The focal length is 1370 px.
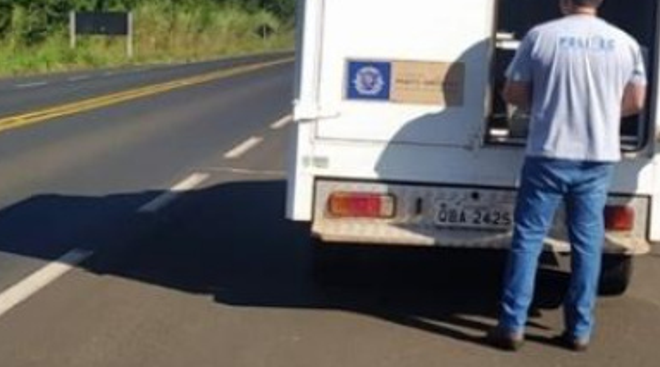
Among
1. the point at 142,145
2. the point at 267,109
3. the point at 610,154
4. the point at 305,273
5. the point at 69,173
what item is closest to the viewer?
the point at 610,154

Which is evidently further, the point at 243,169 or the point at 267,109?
the point at 267,109

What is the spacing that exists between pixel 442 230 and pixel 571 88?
1176 mm

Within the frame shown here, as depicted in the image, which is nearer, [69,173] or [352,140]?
[352,140]

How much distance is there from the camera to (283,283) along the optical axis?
870 centimetres

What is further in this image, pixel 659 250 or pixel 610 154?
pixel 659 250

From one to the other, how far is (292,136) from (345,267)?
114cm

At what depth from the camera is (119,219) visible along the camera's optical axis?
11.1m

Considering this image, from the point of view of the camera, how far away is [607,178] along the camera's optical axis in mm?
7168

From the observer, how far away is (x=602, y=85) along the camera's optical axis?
7.01 m

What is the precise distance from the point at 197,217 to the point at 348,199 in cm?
377

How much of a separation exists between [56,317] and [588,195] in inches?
116

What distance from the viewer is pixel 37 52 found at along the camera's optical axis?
4637cm

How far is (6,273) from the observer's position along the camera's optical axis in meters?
8.75

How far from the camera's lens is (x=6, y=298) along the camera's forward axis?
7972 mm

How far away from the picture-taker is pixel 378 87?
7.58m

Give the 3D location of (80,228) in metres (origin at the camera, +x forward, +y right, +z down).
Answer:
(10.59, -1.94, 0.35)

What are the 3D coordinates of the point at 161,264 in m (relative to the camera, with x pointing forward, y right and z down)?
(9.20, -1.14, 0.54)

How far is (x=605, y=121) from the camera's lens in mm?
7022

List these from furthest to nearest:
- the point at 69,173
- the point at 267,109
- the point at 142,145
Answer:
the point at 267,109 → the point at 142,145 → the point at 69,173

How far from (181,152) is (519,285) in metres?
9.59

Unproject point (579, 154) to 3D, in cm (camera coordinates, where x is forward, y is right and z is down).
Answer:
(700, 126, -15)

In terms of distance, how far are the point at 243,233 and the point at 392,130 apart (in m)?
3.17
